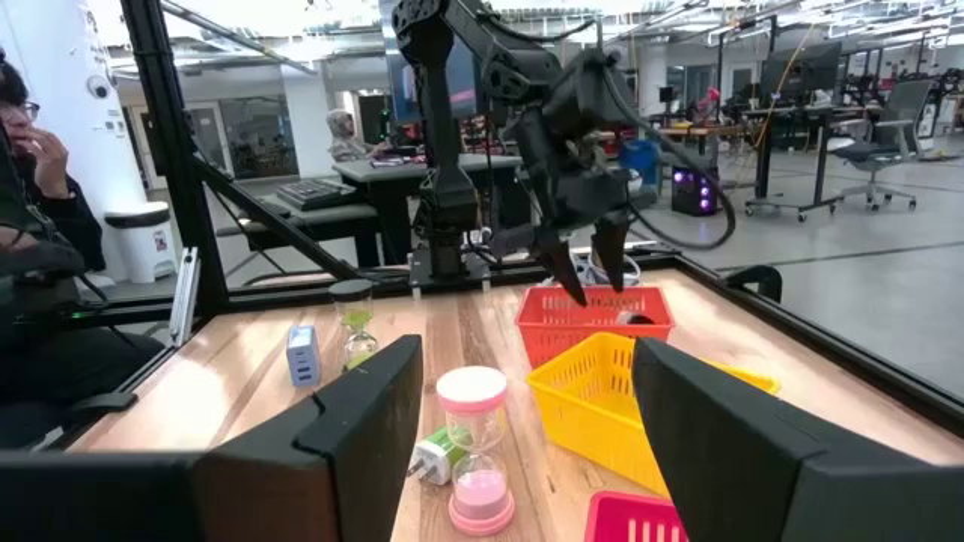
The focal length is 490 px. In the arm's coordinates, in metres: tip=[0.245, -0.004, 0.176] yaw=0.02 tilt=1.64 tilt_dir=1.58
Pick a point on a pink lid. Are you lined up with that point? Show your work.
Pink lid: at (470, 386)
Spot straight below the gripper: below the image
Offset right in the image: about -0.026 m
Offset up in the image: about 0.168 m
Image right, in the arm's axes = (cos(yaw), sin(yaw)) = (cos(0.02), sin(0.02)) = (1.000, 0.020)
Image up, in the arm's axes = (-sin(yaw), cos(yaw)) = (-0.020, 1.000)
Move = offset right * image right + offset up * image up = -0.026 * (1.000, 0.020) + 0.168 * (-0.020, 1.000) = (-0.029, 0.167) m
New position = tip + move = (0.245, -0.004) + (-0.029, 0.167) = (0.216, 0.163) m
Length of the move = sqrt((-0.029)^2 + 0.167^2) = 0.169 m
Lined up (within 0.02 m)? 0.169 >= 0.02, so no
